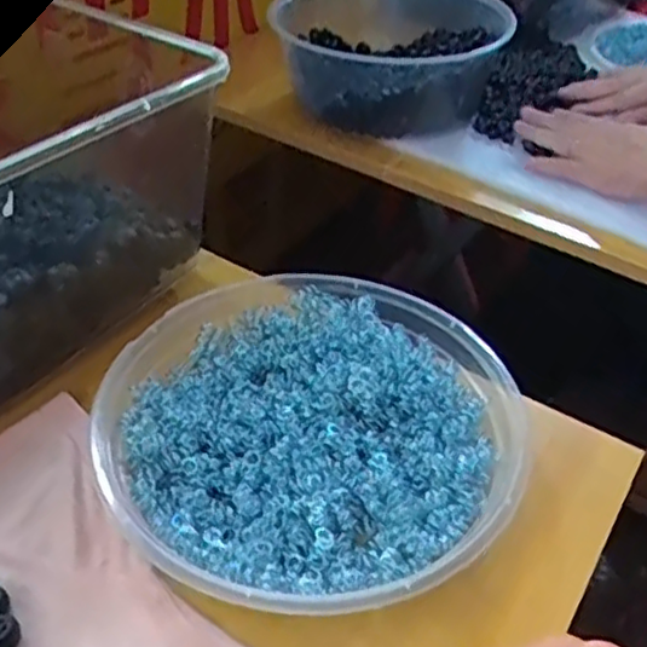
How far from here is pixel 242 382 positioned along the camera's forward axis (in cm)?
40.9

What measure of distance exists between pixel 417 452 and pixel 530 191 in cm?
38.4

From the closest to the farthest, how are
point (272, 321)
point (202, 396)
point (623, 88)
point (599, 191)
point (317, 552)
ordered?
point (317, 552) → point (202, 396) → point (272, 321) → point (599, 191) → point (623, 88)

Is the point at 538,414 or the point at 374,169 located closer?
the point at 538,414

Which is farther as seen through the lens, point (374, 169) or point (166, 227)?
point (374, 169)

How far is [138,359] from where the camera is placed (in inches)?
15.61

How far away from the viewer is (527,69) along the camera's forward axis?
833 mm

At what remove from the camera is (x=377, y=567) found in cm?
33.4

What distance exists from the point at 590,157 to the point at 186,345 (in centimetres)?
42.6

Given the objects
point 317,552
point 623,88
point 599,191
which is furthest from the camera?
point 623,88

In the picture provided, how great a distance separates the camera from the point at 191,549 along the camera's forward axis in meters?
0.326

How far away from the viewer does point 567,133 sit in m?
0.688

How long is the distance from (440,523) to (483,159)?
0.441 meters

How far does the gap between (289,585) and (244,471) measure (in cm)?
6.5

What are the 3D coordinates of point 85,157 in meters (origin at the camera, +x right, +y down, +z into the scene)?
(-0.150, -0.105, 0.487)

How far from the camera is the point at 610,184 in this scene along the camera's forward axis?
660mm

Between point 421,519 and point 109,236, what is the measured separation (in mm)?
226

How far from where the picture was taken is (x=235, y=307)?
43.5cm

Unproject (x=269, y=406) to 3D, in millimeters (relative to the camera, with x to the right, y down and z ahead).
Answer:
(-28, 43, 395)

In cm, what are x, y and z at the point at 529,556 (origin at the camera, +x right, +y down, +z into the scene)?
(9.8, 11.2, 36.5)

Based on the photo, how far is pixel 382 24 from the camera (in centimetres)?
89.9

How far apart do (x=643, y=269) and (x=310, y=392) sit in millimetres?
345
